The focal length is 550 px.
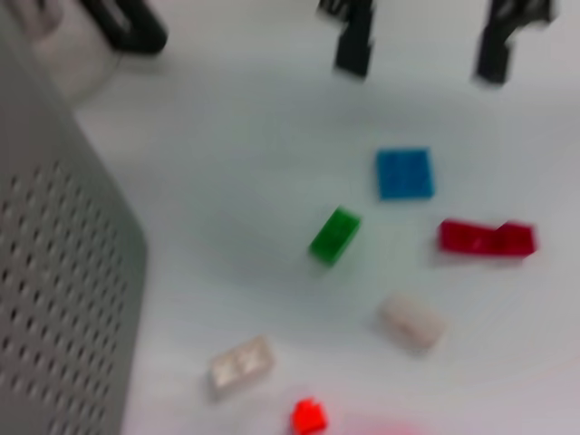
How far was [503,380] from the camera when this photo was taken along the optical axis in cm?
27.7

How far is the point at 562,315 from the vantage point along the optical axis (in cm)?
28.9

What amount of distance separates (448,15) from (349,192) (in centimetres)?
16.5

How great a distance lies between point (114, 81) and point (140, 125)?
48 millimetres

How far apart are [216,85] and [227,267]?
0.141m

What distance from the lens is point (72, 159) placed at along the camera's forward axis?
0.229m

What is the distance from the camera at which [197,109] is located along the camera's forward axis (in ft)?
1.246

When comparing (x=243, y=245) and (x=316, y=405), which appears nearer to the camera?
(x=316, y=405)

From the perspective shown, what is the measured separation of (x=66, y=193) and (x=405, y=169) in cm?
19.4

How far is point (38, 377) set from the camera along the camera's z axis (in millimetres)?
201

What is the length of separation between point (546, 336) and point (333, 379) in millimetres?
110

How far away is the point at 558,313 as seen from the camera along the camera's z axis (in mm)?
290

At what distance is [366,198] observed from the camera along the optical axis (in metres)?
0.333

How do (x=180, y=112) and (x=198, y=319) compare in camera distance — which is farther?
(x=180, y=112)

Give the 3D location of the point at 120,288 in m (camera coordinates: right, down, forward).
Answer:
(-0.080, 0.034, 0.273)

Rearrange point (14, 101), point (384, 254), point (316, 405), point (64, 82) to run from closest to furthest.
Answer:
point (14, 101) < point (316, 405) < point (384, 254) < point (64, 82)

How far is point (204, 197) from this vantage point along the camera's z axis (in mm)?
345

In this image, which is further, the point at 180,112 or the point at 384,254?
the point at 180,112

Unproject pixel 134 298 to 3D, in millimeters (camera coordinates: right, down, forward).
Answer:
(-79, 41, 291)

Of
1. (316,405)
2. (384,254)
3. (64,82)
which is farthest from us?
(64,82)

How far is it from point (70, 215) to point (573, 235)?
0.262 metres

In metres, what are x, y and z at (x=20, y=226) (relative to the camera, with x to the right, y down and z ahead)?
(-0.091, 0.002, 0.192)

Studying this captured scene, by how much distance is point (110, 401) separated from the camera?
0.258 meters
